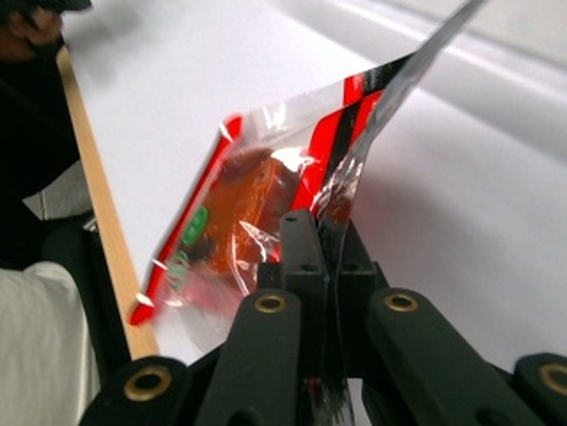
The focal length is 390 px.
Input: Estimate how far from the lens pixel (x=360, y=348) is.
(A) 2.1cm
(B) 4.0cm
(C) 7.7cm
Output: (C)
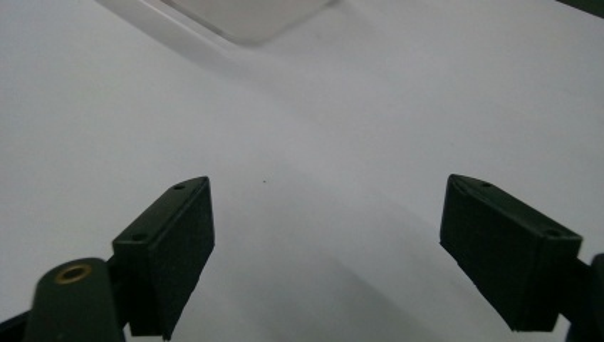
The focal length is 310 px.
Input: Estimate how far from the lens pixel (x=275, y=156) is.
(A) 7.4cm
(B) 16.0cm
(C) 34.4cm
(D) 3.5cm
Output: (B)
